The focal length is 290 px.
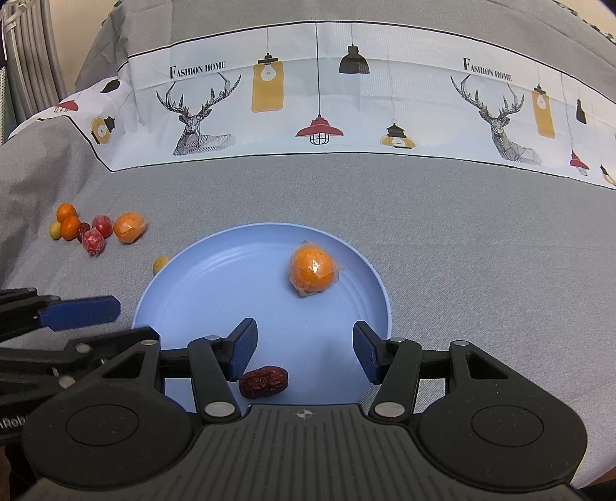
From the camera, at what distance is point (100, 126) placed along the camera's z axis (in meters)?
0.43

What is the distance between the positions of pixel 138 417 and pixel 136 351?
0.132 feet

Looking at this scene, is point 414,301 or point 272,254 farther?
point 272,254

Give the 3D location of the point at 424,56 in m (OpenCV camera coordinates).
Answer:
(0.234, -0.400, 0.434)

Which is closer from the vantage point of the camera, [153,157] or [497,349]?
[497,349]

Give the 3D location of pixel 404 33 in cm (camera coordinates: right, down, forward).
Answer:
(19.7, -44.8, 41.9)

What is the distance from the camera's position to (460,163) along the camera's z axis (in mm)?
413

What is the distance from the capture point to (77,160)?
0.39 m

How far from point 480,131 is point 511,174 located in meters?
0.12

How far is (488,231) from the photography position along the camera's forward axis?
0.960 feet

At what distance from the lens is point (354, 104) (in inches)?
18.74

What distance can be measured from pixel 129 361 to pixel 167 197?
1.189 feet

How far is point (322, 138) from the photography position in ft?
1.52

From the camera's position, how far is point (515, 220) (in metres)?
0.31

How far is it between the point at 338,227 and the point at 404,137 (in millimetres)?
276

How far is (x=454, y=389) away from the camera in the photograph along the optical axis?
2.46 inches

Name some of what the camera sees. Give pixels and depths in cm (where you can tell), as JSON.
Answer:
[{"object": "small green fruit", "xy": [55, 231]}, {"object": "date", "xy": [263, 381], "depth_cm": 17.2}, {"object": "blue plate", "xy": [346, 246], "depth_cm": 24.7}, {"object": "wrapped orange", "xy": [312, 269], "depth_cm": 22.6}]

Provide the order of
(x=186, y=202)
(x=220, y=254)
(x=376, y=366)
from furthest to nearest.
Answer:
(x=186, y=202) → (x=220, y=254) → (x=376, y=366)
